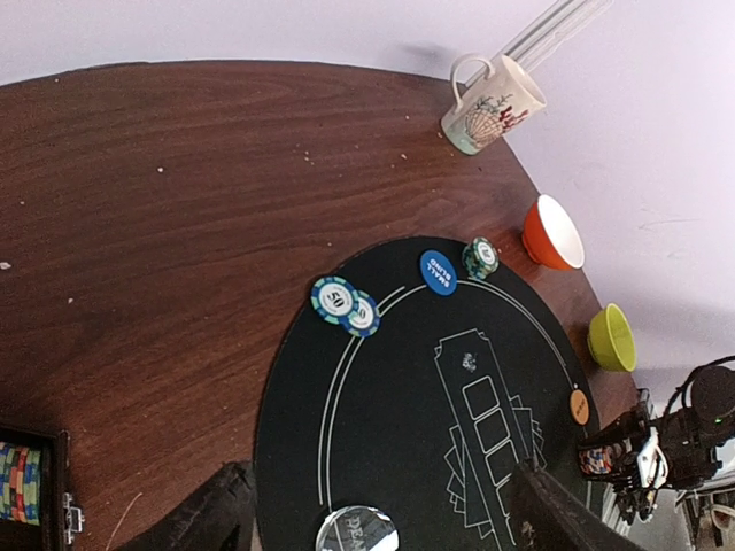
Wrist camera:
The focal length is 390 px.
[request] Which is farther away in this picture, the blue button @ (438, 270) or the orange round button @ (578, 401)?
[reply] orange round button
